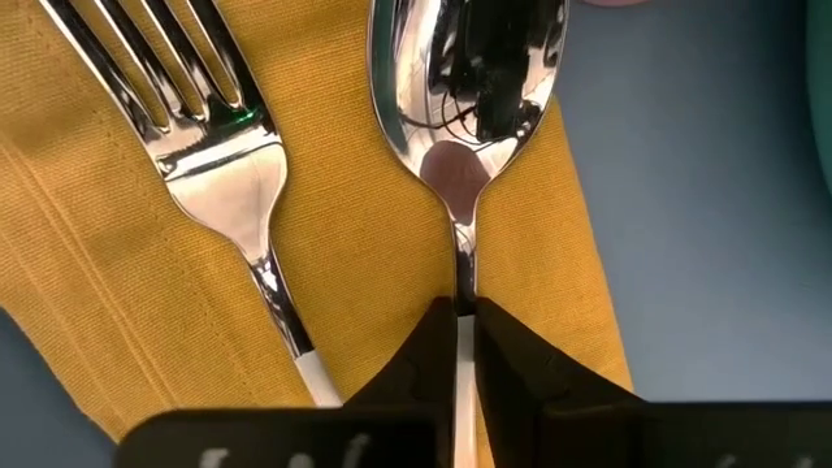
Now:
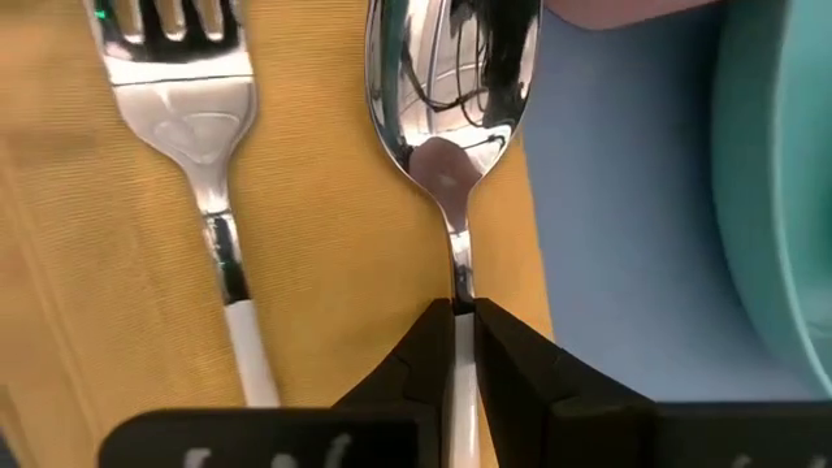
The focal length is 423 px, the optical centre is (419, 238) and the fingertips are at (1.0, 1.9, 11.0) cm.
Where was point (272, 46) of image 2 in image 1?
[292, 102]
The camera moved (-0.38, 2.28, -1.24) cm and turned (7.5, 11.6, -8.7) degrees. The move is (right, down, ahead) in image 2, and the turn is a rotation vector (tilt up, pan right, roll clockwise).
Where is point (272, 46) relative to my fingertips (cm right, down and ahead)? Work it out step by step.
Match in image 1: (292, 102)
Lens distortion: small
Without the rotation = (292, 102) rotated by (-7.5, -11.6, 8.7) degrees = (218, 128)
Shift in y = 128 - 46 = 82 px
Pixels from centre = 128 - 238 = -110 px
Depth = (focal length * move down - pixels from centre * move ahead) / shift = (423 * 2.28 - (-110) * (-1.24)) / 82 = (964.44 - 136.4) / 82 = 828.04 / 82 = 10.1 cm
Right of the camera = (x - centre x) * depth / focal length = (272 - 419) * 10.1 / 423 = -3.5 cm
Down from the camera = (y - centre y) * depth / focal length = (46 - 238) * 10.1 / 423 = -4.6 cm
Offset = (right, down, depth) - fingertips = (-3.5, -4.6, 10.1) - (1.0, 1.9, 11.0) = (-4.5, -6.5, -0.9) cm
Is that point where the fingertips would close? no
